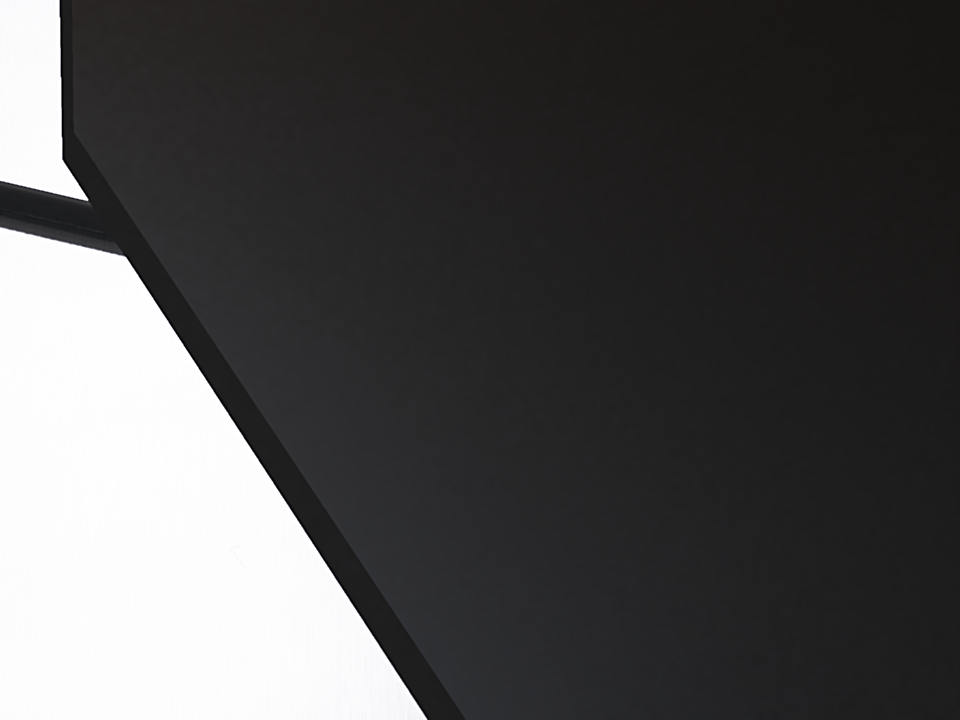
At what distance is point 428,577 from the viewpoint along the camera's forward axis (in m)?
0.449

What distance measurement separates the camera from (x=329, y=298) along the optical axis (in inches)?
18.30

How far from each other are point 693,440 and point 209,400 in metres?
0.310

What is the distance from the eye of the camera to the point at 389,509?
45.8 cm

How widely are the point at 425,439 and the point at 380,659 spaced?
162mm

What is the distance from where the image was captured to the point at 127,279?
69.7 centimetres

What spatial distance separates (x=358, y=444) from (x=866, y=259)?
16.0 centimetres

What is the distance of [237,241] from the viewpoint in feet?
1.637

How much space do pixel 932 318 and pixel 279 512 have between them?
33.6cm

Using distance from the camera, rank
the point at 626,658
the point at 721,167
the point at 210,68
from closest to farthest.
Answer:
the point at 721,167 < the point at 626,658 < the point at 210,68

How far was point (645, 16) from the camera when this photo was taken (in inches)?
13.85

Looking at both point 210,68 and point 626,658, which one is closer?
point 626,658

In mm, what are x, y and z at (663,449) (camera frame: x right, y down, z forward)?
(21, 10, 369)

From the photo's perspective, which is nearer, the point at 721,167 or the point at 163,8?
the point at 721,167

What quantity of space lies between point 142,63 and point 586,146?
0.561 feet

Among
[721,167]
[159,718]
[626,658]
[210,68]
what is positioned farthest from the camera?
[159,718]

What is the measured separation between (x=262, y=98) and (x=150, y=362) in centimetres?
20.3

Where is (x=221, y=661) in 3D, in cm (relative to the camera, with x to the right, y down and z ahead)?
(-4.8, 5.6, 59.1)

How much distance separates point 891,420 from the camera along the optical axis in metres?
0.318

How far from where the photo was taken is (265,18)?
0.467 m

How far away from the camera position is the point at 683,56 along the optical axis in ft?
1.132

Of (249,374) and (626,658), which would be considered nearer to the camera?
(626,658)

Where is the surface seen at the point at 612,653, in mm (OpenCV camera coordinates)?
(16, 36, 394)
